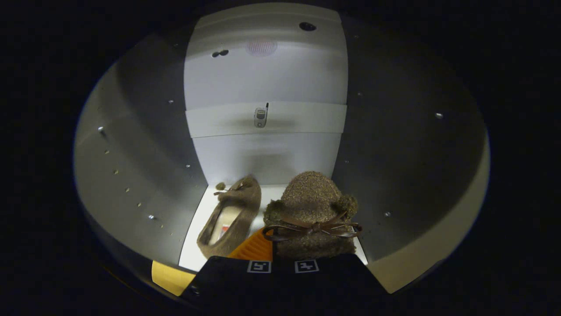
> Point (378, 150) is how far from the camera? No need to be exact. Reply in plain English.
From the lens, point (378, 150) is about 18 cm away.
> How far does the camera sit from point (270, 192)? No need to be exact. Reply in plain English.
Judging by eye, point (270, 192) is 36 cm from the camera.
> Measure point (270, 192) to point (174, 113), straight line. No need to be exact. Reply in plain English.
Measured in 3D, the distance from point (270, 192) to point (174, 113) is 31 cm.
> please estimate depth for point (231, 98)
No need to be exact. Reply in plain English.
In this image, the depth of point (231, 98) is roughly 23 cm.
